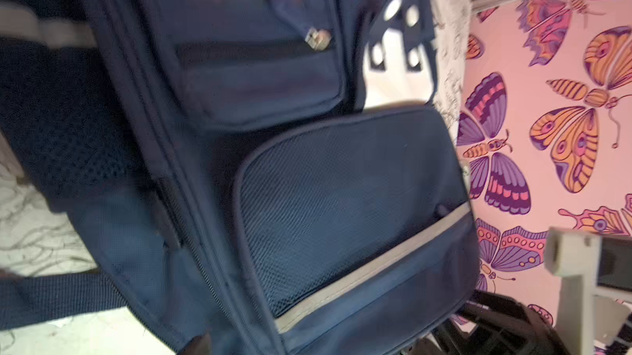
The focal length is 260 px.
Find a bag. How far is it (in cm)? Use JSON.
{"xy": [268, 213], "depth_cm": 15.0}
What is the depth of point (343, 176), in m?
0.186
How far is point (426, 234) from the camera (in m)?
0.225
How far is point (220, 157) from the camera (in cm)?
13.8
